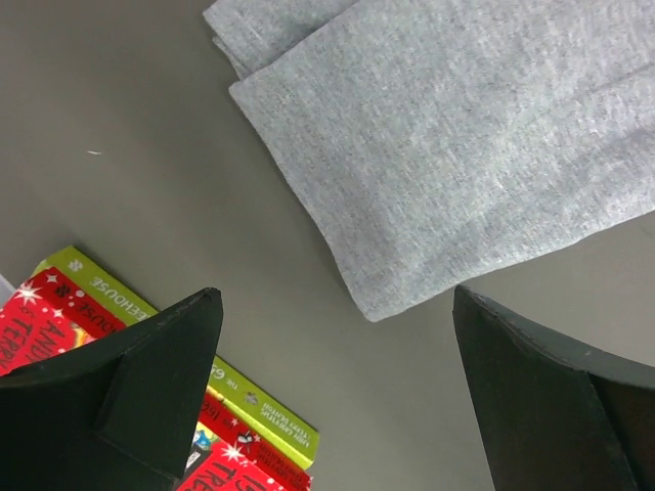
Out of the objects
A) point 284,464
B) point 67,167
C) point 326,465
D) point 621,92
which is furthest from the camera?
point 326,465

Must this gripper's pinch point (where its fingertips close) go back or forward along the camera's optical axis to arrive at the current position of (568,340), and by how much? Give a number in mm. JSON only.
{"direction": "back", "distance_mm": 56}

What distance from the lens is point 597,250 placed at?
0.196 metres

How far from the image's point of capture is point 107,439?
0.078m

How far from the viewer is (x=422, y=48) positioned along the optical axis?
6.64 inches

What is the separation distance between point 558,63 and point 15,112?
0.262 m

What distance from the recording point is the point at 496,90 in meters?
0.172

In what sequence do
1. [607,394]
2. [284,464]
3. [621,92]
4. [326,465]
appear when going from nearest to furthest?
1. [607,394]
2. [621,92]
3. [284,464]
4. [326,465]

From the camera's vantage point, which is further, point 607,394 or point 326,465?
point 326,465

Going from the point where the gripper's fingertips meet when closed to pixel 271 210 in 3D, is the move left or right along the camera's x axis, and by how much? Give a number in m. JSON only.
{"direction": "left", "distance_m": 0.033}

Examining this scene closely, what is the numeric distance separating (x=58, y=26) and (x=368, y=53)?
147mm

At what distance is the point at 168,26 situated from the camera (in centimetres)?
18.0

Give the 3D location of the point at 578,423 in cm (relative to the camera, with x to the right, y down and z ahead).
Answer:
(4.4, 3.2, 7.1)

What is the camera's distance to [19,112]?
0.676 ft

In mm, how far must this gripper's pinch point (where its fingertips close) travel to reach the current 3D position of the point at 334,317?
86

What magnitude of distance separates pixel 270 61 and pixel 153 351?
0.140m

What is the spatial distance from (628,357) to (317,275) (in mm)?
177

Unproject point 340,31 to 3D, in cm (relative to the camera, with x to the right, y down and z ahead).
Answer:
(0.3, -9.1, 16.9)

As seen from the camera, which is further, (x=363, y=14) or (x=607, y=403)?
(x=363, y=14)

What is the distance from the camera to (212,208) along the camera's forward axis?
21.4cm

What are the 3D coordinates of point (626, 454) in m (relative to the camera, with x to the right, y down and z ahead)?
(0.045, 0.032, 0.061)

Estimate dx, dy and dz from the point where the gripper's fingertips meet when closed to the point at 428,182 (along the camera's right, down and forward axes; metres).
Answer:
(0.045, -0.050, 0.043)

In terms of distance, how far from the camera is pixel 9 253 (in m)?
0.244

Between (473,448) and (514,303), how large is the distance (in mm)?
113

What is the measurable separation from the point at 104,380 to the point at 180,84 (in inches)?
6.14

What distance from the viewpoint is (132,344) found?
91mm
